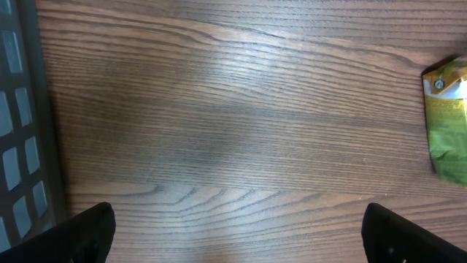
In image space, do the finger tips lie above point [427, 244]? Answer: Yes
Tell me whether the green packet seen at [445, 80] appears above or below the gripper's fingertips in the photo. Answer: Above
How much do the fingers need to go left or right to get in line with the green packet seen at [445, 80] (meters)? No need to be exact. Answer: Right: 0.21 m
